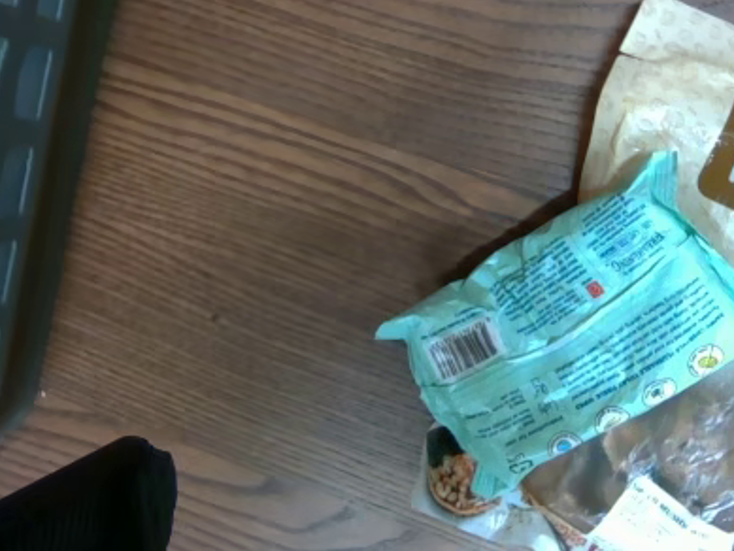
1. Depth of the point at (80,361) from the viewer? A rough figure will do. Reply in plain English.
The camera is 316 millimetres from the point at (80,361).
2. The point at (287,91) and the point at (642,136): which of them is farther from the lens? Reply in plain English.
The point at (287,91) is deeper.
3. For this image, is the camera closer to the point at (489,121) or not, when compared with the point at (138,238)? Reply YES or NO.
YES
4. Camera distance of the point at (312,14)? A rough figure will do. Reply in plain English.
258 millimetres or so.
